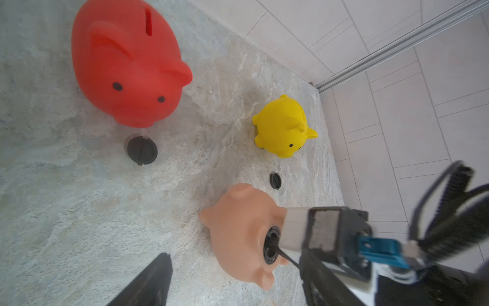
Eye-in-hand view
the yellow piggy bank physical width	11 centimeters
the yellow piggy bank distance from viewpoint	33 centimeters
distance camera to the red pig	15 centimeters
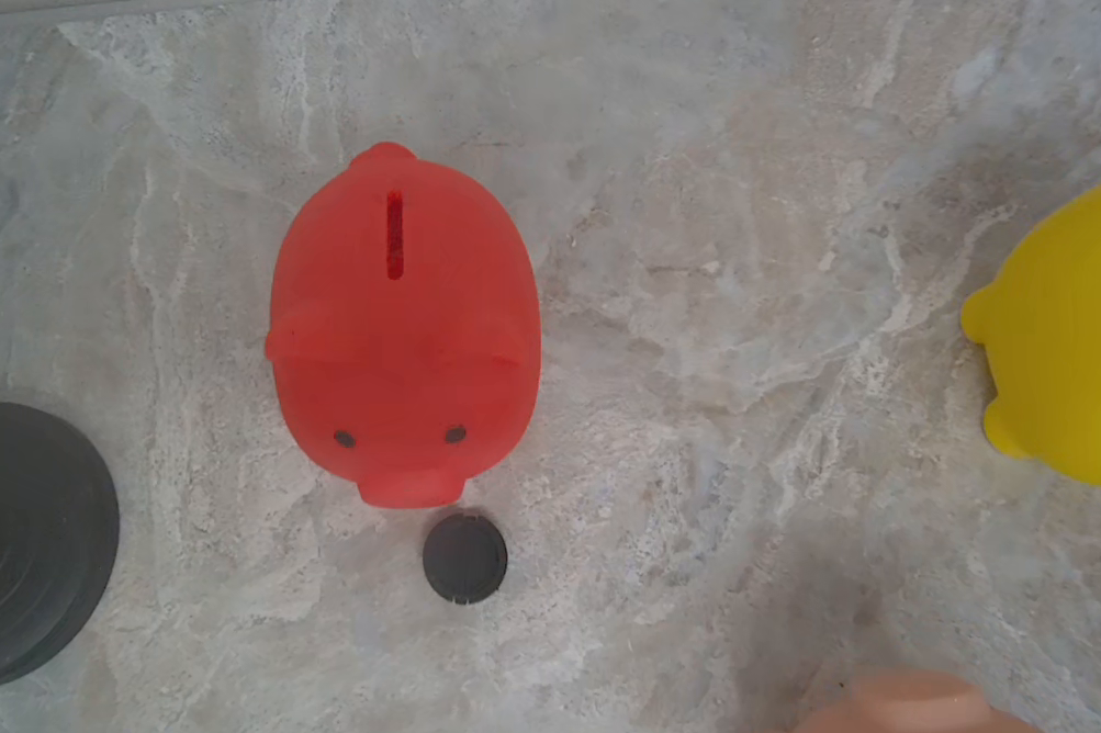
the red pig physical width	9 centimeters
the red pig distance from viewpoint	24 centimeters
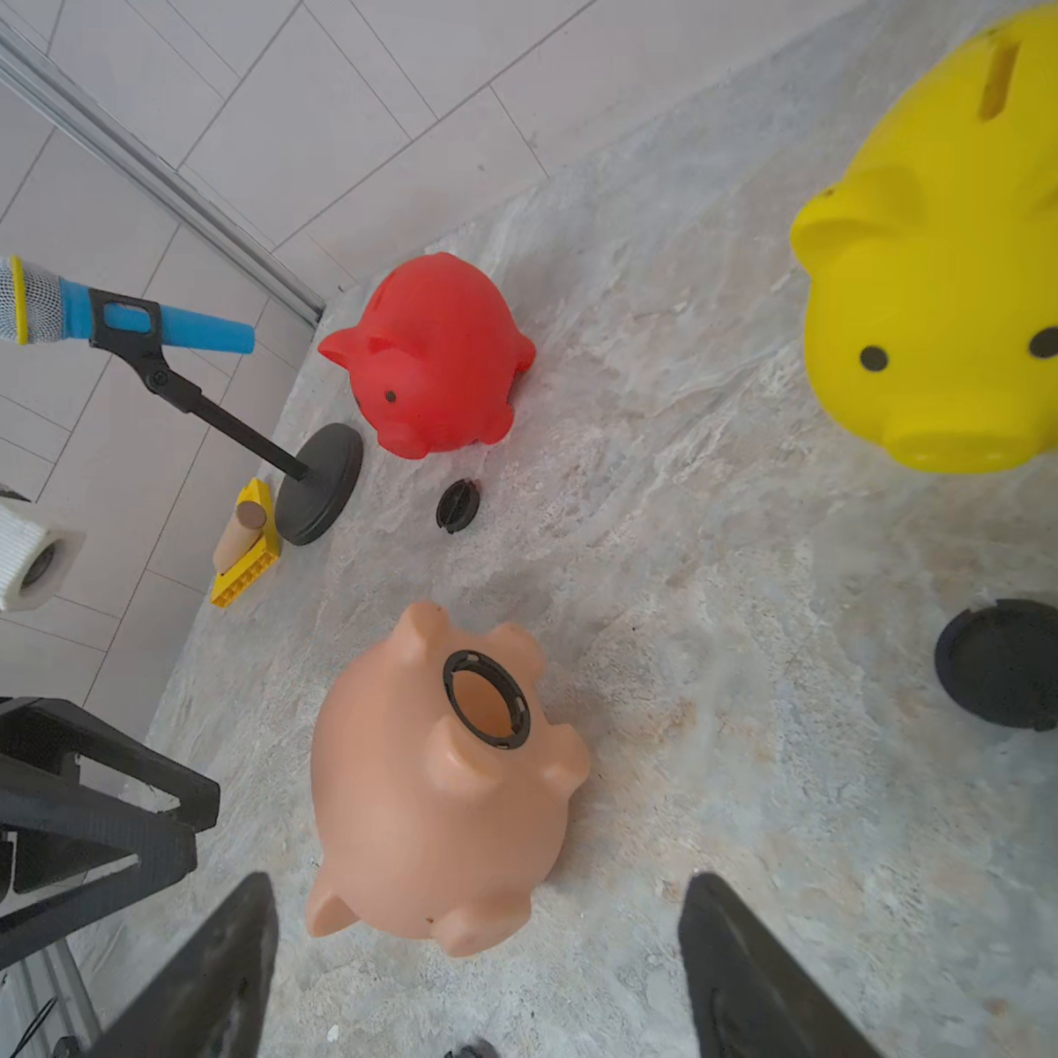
the red piggy bank physical width	11 centimeters
the round black cap @ 1018,663 distance from viewpoint	18 centimeters
